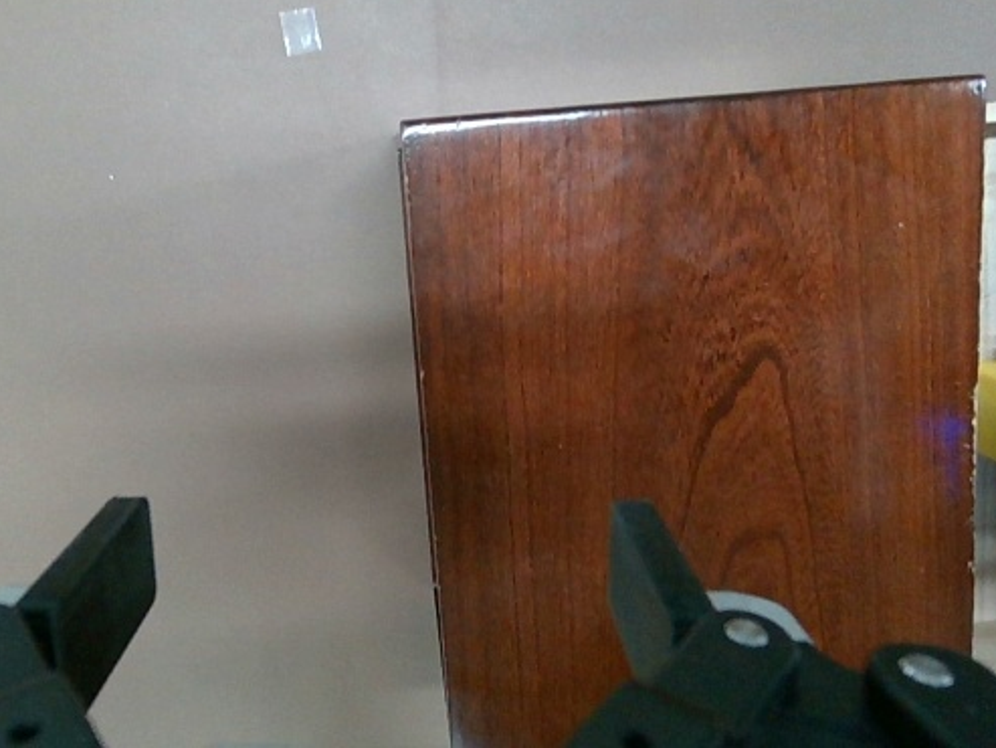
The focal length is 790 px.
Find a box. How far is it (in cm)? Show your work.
Pixel: (695, 385)
Opposite edges: (423, 438), (970, 395)
Size in the image = sqrt((970 - 423)^2 + (438 - 395)^2) = 549 px
Physical size: about 25.3 cm
Depth = focal length * physical size / size in the image = 790 * 25.3 / 549 = 36.4 cm
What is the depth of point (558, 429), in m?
0.360
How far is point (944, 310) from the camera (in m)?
0.352
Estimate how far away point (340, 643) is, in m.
0.601
